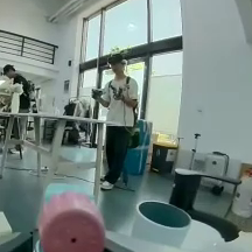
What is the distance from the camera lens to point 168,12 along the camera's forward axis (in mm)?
3941

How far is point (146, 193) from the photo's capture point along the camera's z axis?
84.27 inches

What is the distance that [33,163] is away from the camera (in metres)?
2.314

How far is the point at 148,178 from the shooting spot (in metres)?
2.764

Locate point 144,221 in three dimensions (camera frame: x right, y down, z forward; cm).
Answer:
(3.0, 12.1, 22.0)

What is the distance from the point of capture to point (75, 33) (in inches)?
209.24

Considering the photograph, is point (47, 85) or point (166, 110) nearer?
point (166, 110)

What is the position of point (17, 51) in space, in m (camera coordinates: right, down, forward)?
(-3.334, -2.580, 4.831)

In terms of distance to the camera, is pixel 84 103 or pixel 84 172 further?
pixel 84 103

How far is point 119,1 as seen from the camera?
4719mm

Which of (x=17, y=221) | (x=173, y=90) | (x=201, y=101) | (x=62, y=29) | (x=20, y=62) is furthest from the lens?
(x=62, y=29)

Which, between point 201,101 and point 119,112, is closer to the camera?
point 119,112

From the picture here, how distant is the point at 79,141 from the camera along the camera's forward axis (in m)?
5.004

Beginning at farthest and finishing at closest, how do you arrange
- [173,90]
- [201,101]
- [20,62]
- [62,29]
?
[62,29] → [20,62] → [173,90] → [201,101]

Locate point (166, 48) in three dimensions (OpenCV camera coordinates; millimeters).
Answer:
(917, -1636, 3885)

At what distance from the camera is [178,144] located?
341.4cm

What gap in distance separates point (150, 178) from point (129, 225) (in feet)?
5.228

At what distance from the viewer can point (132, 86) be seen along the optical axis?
2113 mm

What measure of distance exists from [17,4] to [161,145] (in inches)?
242.24

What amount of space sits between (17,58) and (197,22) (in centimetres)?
486.4

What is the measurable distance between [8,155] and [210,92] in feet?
11.867

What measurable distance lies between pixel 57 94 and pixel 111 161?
14.613 ft

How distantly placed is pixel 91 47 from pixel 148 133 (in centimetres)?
380.1
